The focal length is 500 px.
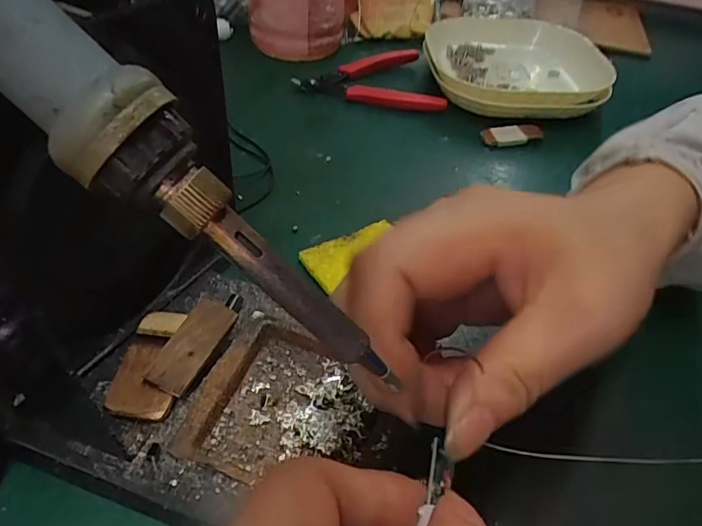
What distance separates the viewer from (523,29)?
450 mm

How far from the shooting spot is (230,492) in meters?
0.170

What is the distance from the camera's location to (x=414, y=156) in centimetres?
35.9

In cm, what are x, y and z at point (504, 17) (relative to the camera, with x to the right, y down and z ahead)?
(14.8, -23.7, 48.5)

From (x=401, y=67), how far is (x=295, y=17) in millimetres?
98

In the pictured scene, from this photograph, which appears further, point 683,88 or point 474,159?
point 683,88

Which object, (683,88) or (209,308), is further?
(683,88)

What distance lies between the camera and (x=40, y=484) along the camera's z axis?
17.9 cm

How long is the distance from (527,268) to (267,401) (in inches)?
4.56

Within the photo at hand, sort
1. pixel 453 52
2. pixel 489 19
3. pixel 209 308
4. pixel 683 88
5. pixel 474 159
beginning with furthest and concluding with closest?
pixel 683 88, pixel 489 19, pixel 453 52, pixel 474 159, pixel 209 308

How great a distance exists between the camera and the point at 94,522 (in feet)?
0.563

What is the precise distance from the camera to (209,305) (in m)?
0.208

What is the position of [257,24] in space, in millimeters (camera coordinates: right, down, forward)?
(-78, -198, 420)

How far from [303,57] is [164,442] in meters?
0.344

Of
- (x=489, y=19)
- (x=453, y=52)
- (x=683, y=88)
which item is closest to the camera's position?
(x=453, y=52)

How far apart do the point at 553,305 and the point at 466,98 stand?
26.4 cm

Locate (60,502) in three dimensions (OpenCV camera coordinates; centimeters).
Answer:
(-10.1, 8.4, 17.6)

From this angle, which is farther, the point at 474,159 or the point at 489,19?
the point at 489,19

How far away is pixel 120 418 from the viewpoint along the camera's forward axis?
0.185 metres

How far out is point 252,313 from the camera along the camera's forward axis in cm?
22.3

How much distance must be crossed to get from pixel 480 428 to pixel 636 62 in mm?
506

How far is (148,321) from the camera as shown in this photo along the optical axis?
0.210 metres

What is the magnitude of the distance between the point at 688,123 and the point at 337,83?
24.5 cm
